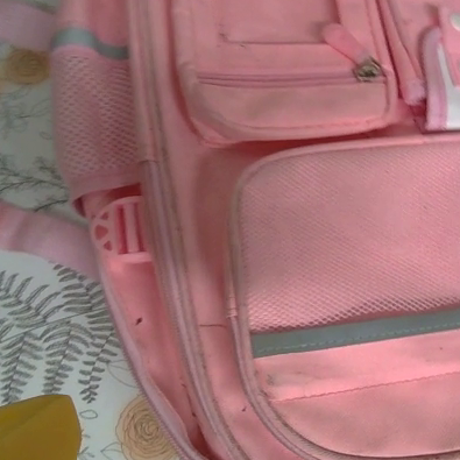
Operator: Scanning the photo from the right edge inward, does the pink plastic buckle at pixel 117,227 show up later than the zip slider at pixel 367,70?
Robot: yes
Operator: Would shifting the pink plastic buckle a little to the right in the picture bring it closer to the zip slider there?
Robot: yes
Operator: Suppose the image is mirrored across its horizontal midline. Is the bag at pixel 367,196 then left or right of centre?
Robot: right
